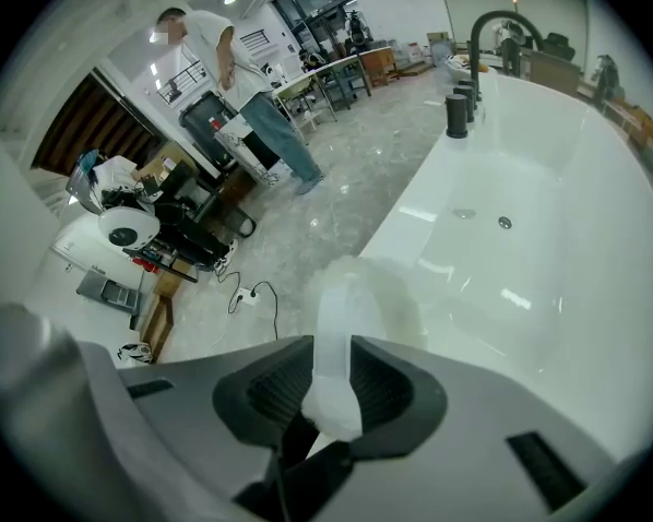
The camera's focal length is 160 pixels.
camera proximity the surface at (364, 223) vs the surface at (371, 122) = surface at (364, 223)
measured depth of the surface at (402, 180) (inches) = 38.3
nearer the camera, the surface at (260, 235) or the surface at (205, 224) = surface at (260, 235)
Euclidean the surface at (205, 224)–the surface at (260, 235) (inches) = 40.0
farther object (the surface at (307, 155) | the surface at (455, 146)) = surface at (307, 155)
